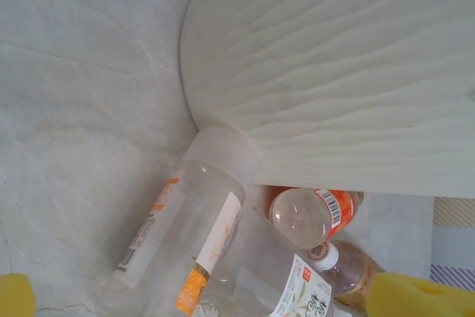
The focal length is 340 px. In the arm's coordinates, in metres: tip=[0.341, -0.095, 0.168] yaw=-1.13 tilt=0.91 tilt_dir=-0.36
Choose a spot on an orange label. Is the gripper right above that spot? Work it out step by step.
Orange label: at (195, 283)
Spot straight below the gripper: (31, 247)
Offset right in the image: about 0.080 m
Offset up in the image: about -0.023 m
Image right, in the arm's axes = (cos(yaw), sin(yaw)) = (cos(-1.13), sin(-1.13)) = (0.427, -0.904)
Image up, in the arm's axes = (-sin(yaw), cos(yaw)) = (0.904, 0.427)
Move = offset right * image right + offset up * image up = 0.080 * (0.427, -0.904) + (-0.023) * (0.904, 0.427) = (0.013, -0.082) m
New position = tip + move = (0.341, -0.095) + (0.013, -0.082) = (0.354, -0.177) m
Distance to move = sqrt(0.013^2 + (-0.082)^2) = 0.083 m
Lined up (within 0.02 m)? 0.083 >= 0.02, so no
